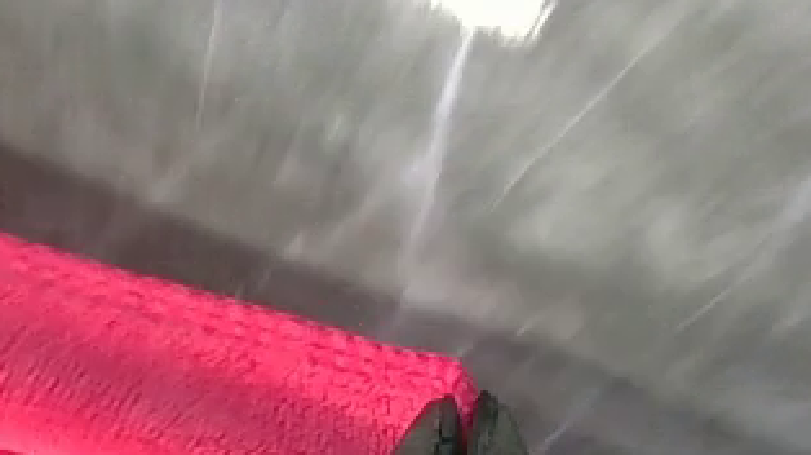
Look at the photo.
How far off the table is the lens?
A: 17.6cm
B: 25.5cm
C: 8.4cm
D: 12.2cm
A
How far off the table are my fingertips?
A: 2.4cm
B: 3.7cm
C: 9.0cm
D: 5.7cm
B
